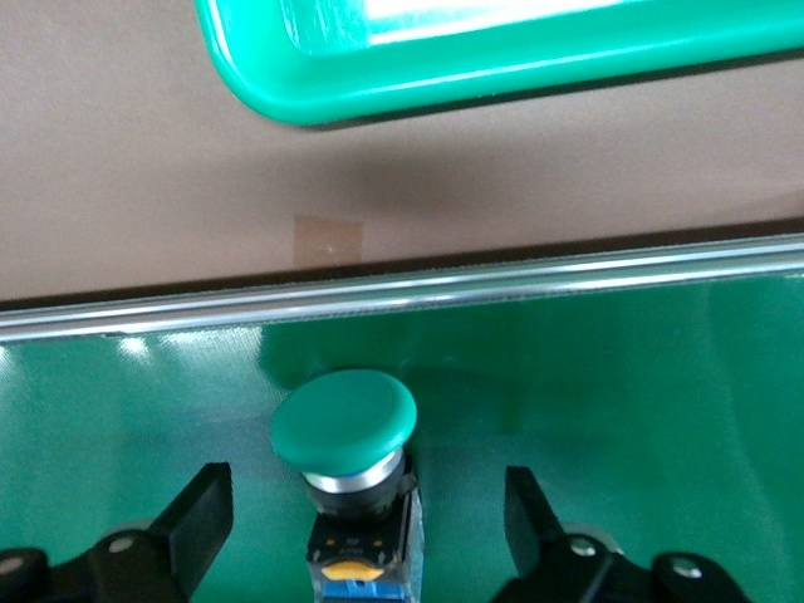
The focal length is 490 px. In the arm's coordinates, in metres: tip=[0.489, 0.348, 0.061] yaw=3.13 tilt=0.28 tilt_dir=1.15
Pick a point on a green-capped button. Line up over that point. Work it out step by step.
Green-capped button: pixel (344, 421)
Spot straight below the gripper: (373, 480)
Gap right in the image: about -0.003 m
Gap up in the image: about 0.038 m
Image right, in the arm's axes = (cos(yaw), sin(yaw)) = (cos(3.13), sin(3.13)) = (-1.000, 0.012)
Image up, in the arm's axes = (-sin(yaw), cos(yaw)) = (-0.012, -1.000)
Move = gap right * image right + gap up * image up = -0.003 * (-1.000, 0.012) + 0.038 * (-0.012, -1.000) = (0.003, -0.038) m
Target = tip + move = (0.489, 0.348) + (0.003, -0.038) = (0.492, 0.310) m
Distance to move = sqrt(0.003^2 + (-0.038)^2) = 0.038 m
Already lined up (within 0.02 m)? 0.038 >= 0.02, so no
